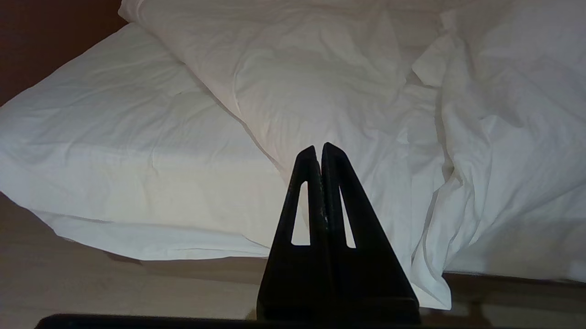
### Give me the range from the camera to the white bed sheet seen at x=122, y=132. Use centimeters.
52.5 cm

